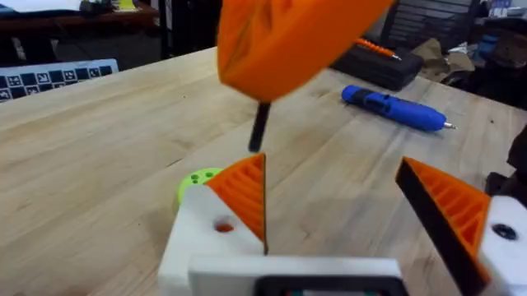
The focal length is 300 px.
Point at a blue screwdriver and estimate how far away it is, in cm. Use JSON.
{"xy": [410, 113], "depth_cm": 58.7}
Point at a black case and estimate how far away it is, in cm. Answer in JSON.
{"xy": [384, 71], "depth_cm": 73.8}
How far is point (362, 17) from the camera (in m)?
0.077
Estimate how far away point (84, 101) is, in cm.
53.7
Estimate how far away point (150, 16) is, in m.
1.491
